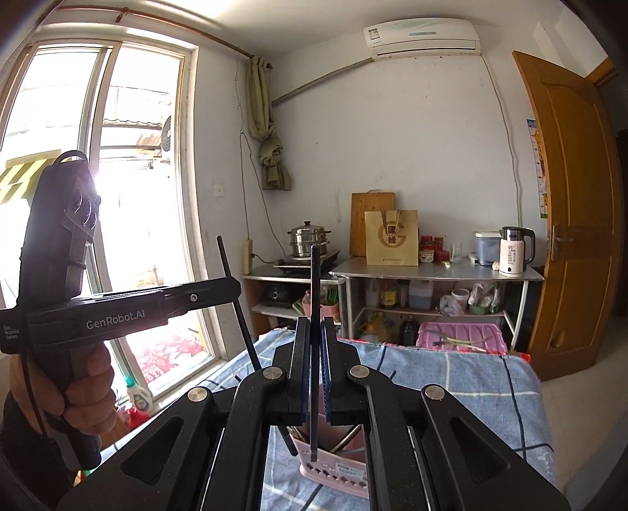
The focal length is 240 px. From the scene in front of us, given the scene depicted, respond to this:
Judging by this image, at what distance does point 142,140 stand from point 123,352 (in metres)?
2.77

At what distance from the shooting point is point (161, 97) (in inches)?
75.59

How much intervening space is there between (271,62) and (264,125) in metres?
0.83

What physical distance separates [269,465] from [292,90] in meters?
2.19

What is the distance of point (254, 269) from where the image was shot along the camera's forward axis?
170.0cm

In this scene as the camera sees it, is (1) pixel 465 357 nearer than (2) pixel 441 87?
Yes

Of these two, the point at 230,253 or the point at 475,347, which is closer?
the point at 475,347

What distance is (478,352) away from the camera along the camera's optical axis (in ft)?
3.22

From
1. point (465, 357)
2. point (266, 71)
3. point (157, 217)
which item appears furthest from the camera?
point (157, 217)

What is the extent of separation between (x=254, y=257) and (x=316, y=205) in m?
0.60

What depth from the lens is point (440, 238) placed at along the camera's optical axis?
1.42 m

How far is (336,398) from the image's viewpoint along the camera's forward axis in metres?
0.07

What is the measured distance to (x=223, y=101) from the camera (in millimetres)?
1316

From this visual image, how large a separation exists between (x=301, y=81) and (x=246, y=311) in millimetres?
1867

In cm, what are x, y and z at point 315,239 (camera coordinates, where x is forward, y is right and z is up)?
(153.4, 2.0, 15.6)

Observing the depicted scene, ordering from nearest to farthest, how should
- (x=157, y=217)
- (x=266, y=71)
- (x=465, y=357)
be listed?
(x=465, y=357)
(x=266, y=71)
(x=157, y=217)

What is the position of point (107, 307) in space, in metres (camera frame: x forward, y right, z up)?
(0.078, -0.092, -0.020)

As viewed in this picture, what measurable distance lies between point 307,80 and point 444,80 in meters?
1.07

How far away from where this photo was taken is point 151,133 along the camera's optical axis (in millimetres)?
2336

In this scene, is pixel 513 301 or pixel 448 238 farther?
pixel 448 238

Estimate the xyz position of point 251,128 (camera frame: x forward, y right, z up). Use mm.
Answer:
(1556, -455, 1004)

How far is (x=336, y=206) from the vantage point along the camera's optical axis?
1.73 metres

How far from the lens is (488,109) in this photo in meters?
1.04
